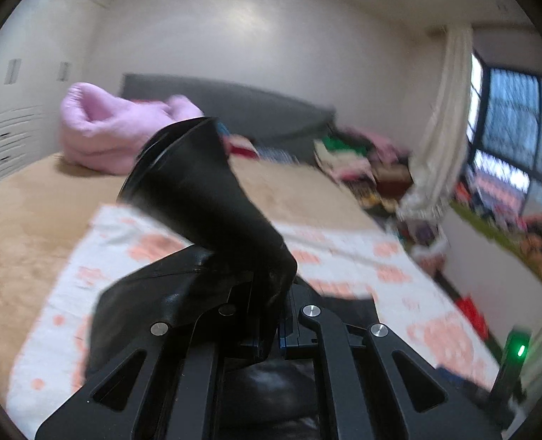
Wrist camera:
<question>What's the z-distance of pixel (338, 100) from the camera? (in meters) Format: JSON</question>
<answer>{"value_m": 2.02}</answer>
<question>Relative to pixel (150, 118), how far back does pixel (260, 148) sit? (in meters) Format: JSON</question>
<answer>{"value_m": 1.13}</answer>
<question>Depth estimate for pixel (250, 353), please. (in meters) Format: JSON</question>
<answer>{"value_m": 0.06}</answer>
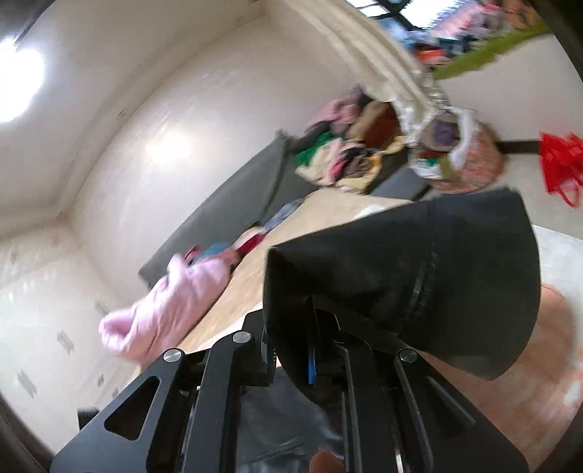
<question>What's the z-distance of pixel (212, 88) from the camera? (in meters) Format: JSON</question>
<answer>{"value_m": 1.94}</answer>
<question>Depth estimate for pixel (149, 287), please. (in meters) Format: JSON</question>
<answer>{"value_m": 2.17}</answer>
